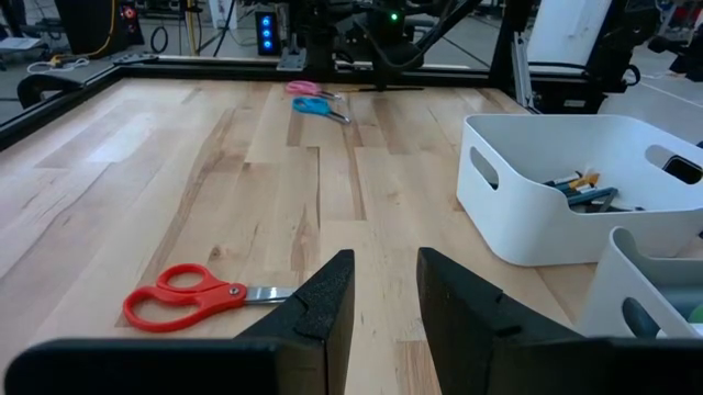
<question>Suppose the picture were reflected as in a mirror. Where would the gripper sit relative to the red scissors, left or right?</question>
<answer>left</answer>
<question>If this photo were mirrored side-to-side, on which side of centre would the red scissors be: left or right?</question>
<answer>right</answer>
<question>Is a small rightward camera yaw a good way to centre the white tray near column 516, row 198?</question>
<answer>yes</answer>
